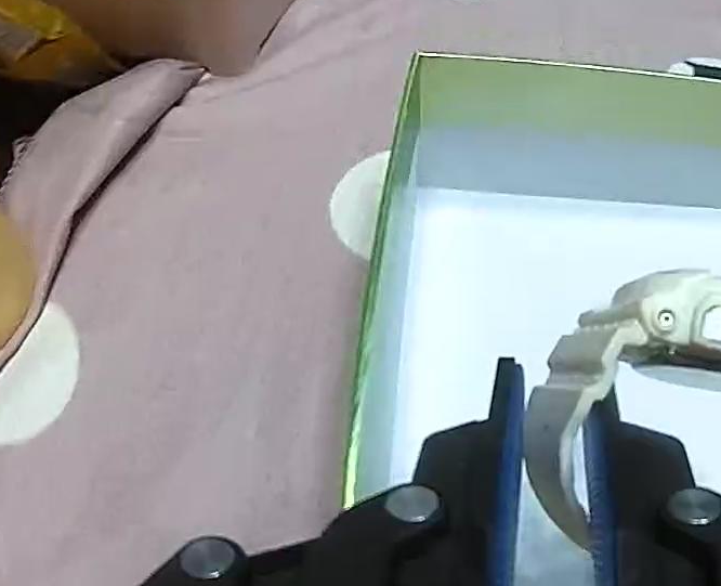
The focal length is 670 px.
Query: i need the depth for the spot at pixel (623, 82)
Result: 0.224m
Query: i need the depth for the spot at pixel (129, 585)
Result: 0.206m
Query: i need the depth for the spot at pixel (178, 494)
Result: 0.224m
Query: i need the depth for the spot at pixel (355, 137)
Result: 0.315m
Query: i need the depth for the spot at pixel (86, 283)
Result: 0.277m
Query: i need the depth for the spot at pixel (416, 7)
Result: 0.375m
